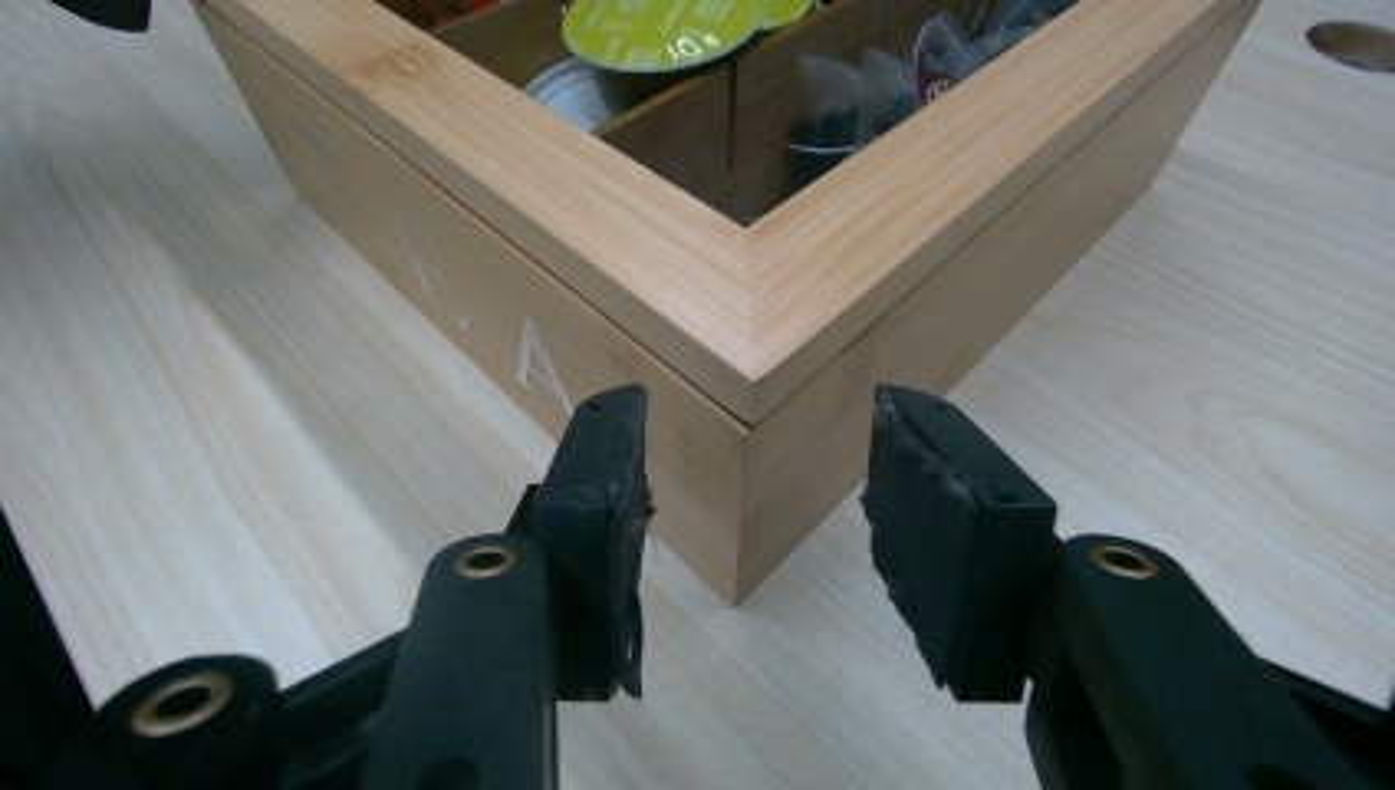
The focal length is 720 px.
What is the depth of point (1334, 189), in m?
0.265
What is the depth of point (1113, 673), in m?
0.056
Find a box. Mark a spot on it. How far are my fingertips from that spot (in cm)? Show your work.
Where the fingertips would meet: at (753, 436), depth ≈ 11.2 cm
Box: at (603, 278), depth ≈ 11.7 cm
Forward = object depth - fingertip depth = 11.7 - 11.2 = 0.5 cm
Right of the fingertips ≈ -2.4 cm
Down from the fingertips ≈ -2.6 cm
Distance = √(forward² + right² + down²) = √(0.5² + (-2.4)² + (-2.6)²) = 3.6 cm
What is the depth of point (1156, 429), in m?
0.200
